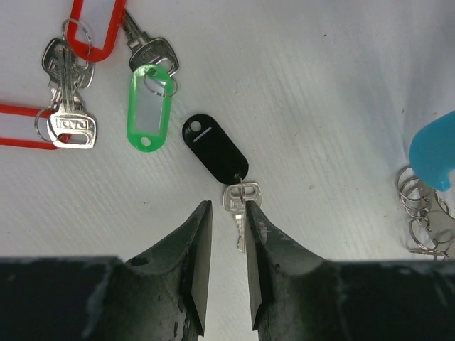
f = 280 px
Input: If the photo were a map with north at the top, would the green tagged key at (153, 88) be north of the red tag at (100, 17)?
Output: No
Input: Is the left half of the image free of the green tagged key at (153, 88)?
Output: No
